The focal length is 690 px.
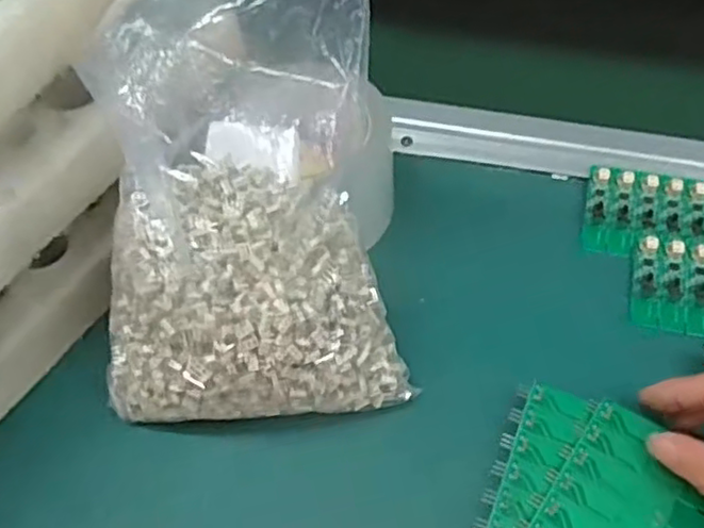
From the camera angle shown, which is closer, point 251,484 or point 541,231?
point 251,484

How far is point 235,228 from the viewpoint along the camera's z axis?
308 mm

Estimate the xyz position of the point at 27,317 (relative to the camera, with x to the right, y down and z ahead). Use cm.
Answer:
(-15.9, 2.7, 34.3)

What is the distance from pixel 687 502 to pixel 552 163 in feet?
0.727

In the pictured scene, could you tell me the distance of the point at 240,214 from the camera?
1.027ft

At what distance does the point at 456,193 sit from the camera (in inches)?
16.57

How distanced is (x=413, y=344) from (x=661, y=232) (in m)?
0.157

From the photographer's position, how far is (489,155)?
44.0 centimetres

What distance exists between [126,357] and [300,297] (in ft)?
0.293

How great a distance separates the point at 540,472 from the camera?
0.297 m

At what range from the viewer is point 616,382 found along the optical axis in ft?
1.120

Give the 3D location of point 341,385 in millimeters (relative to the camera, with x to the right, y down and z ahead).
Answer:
(-5, 57, 315)

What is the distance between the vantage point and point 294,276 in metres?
0.300

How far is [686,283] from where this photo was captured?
1.186 ft

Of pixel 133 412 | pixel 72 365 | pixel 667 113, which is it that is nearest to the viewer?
pixel 133 412

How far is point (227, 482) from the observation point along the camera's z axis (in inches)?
12.37

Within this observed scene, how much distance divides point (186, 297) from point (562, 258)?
21.3cm

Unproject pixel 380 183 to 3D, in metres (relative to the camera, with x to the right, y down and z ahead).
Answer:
(0.016, -0.043, 0.381)

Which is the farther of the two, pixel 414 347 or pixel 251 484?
pixel 414 347

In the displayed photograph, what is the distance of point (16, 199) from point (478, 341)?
9.10 inches

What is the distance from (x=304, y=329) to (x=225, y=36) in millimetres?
120

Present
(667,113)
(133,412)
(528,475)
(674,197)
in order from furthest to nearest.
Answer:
(667,113)
(674,197)
(133,412)
(528,475)

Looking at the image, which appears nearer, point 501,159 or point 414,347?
point 414,347
